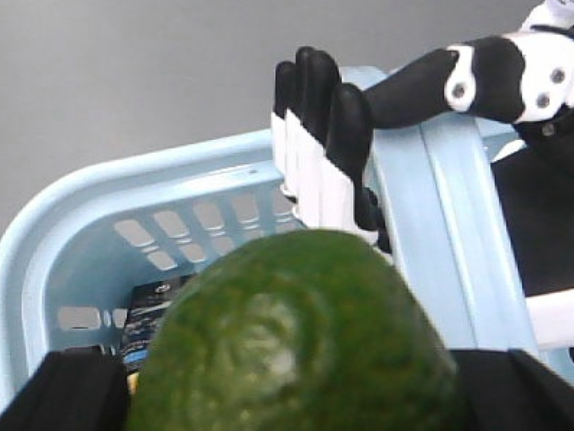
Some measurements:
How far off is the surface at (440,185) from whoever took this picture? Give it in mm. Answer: 204 millimeters
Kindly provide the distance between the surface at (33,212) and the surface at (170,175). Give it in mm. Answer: 60 millimeters
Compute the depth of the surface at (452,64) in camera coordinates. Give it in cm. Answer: 19.8 centimeters
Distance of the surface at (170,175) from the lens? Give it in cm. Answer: 32.0 centimeters
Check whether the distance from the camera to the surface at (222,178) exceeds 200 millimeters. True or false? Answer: True
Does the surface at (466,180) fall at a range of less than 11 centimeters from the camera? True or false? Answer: False
